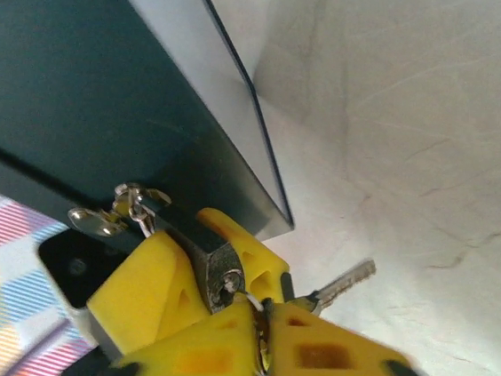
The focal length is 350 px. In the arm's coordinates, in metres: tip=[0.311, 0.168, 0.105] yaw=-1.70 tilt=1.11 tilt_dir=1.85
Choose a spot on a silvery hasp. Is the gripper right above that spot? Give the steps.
Silvery hasp: pixel (99, 220)
Spot straight below the gripper: (493, 196)
Offset right in the picture ≈ -0.065 m
Offset up in the picture ≈ -0.009 m
Picture right, in the arm's axes = (cos(yaw), sin(yaw)) = (cos(-1.70), sin(-1.70)) = (-0.129, -0.992)
Picture up, in the arm's axes = (-sin(yaw), cos(yaw)) = (0.992, -0.129)
Move = offset right × picture right + offset up × picture up = -0.065 × (-0.129, -0.992) + (-0.009) × (0.992, -0.129) = (-0.001, 0.066) m
Goal = tip + move = (0.311, 0.168) + (-0.001, 0.066) = (0.310, 0.234) m
Length of the move = √((-0.001)² + 0.066²) = 0.066 m
Lined up (within 0.02 m)? 0.066 ≥ 0.02, so no
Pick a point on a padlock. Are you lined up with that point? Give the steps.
Padlock: pixel (217, 272)
Spot straight below the gripper: (493, 196)
Offset right in the picture ≈ -0.018 m
Offset up in the picture ≈ 0.003 m
Picture right, in the arm's axes = (cos(yaw), sin(yaw)) = (cos(-1.70), sin(-1.70)) = (-0.129, -0.992)
Picture up, in the arm's axes = (-sin(yaw), cos(yaw)) = (0.992, -0.129)
Move = offset right × picture right + offset up × picture up = -0.018 × (-0.129, -0.992) + 0.003 × (0.992, -0.129) = (0.005, 0.017) m
Goal = tip + move = (0.311, 0.168) + (0.005, 0.017) = (0.316, 0.185) m
Length of the move = √(0.005² + 0.017²) = 0.018 m
Lined up (within 0.02 m)? 0.018 < 0.02, so yes
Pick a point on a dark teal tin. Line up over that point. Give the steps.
Dark teal tin: pixel (73, 85)
Spot straight below the gripper: (493, 196)
Offset right in the picture ≈ -0.062 m
Offset up in the picture ≈ 0.045 m
Picture right, in the arm's axes = (cos(yaw), sin(yaw)) = (cos(-1.70), sin(-1.70)) = (-0.129, -0.992)
Picture up, in the arm's axes = (-sin(yaw), cos(yaw)) = (0.992, -0.129)
Move = offset right × picture right + offset up × picture up = -0.062 × (-0.129, -0.992) + 0.045 × (0.992, -0.129) = (0.053, 0.056) m
Goal = tip + move = (0.311, 0.168) + (0.053, 0.056) = (0.364, 0.224) m
Length of the move = √(0.053² + 0.056²) = 0.077 m
Lined up before moving (within 0.02 m)? 0.077 ≥ 0.02, so no
